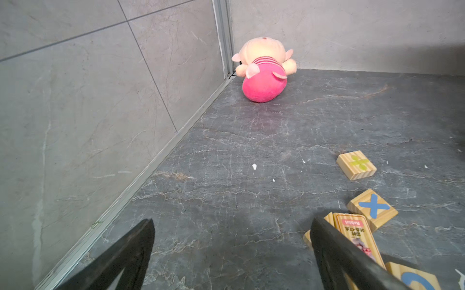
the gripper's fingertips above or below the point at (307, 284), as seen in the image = above
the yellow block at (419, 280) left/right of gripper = right
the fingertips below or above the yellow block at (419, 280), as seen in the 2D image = above
